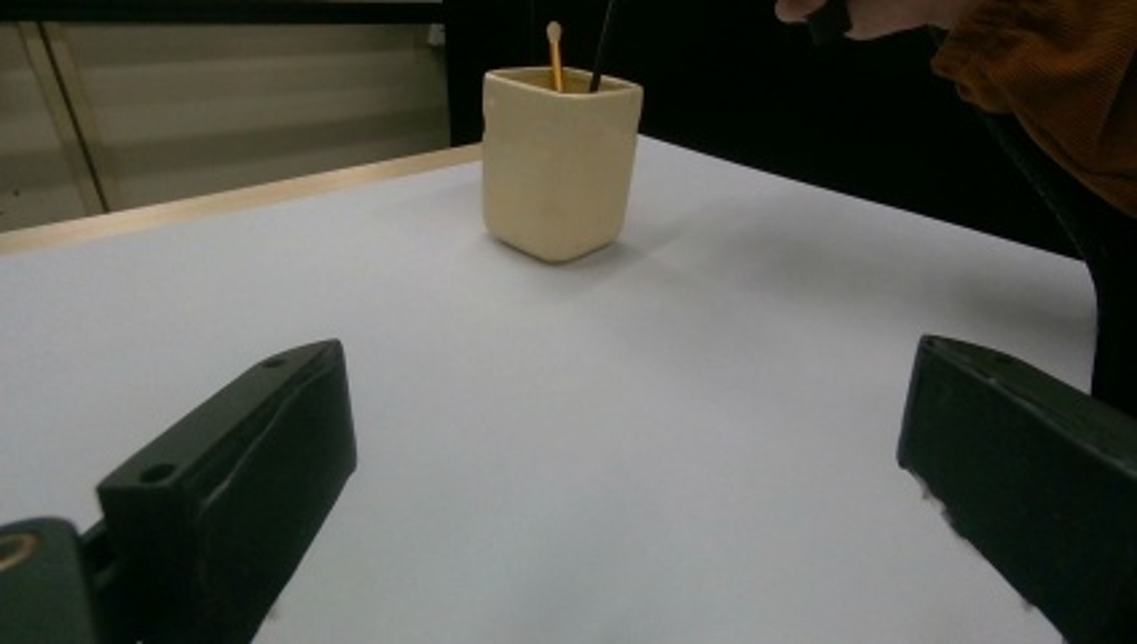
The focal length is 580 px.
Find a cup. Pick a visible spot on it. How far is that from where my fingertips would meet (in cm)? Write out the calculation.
Where the fingertips would meet: at (619, 361), depth: about 11.4 cm
Cup: at (559, 162), depth: about 35.1 cm
Forward = object depth - fingertip depth = 35.1 - 11.4 = 23.7 cm
Right of the fingertips: about -1.6 cm
Down from the fingertips: about -10.4 cm
Distance = sqrt(forward^2 + right^2 + down^2) = sqrt(23.7^2 + (-1.6)^2 + (-10.4)^2) = 25.9 cm
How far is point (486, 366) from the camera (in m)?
0.290
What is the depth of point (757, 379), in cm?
30.3
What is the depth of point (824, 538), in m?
0.219
